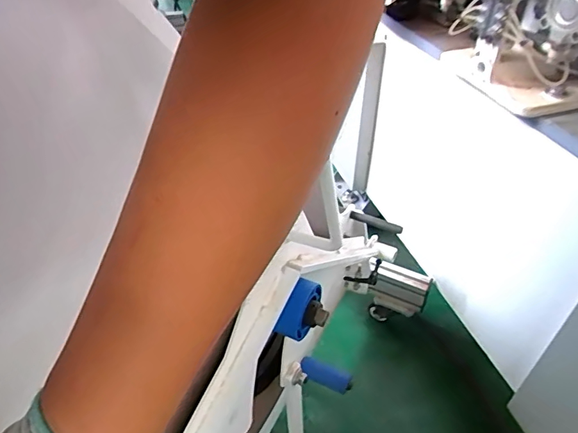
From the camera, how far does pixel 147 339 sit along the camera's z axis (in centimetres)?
17.8

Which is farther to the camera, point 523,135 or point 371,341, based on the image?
point 371,341

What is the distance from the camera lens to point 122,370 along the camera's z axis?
0.178 meters

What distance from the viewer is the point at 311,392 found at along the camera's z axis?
93.4 cm

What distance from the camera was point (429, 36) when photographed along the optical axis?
868 millimetres

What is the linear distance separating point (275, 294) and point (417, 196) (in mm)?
690

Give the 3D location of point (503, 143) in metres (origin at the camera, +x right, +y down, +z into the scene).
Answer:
(0.357, -0.122, 0.741)

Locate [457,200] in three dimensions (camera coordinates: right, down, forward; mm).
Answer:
(367, -34, 969)

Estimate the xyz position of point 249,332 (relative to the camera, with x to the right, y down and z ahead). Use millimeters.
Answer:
(-42, 123, 469)

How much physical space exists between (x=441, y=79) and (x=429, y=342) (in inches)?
23.53

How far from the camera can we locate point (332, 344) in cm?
109.5

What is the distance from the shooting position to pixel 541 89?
0.636 metres

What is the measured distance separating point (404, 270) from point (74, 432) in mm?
897

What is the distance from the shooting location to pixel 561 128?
1.977 ft

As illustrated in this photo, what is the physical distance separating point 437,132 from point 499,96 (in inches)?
9.23

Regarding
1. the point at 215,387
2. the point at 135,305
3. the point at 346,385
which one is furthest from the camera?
the point at 346,385

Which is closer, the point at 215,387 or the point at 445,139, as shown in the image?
the point at 215,387

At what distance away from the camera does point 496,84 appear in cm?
66.9

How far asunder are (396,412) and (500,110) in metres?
0.665

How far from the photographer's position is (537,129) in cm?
63.9

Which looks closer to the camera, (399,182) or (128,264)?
(128,264)

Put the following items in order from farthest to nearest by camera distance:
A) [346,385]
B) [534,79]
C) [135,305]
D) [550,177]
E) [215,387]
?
[346,385]
[550,177]
[534,79]
[215,387]
[135,305]

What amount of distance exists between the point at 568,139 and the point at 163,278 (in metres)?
0.614
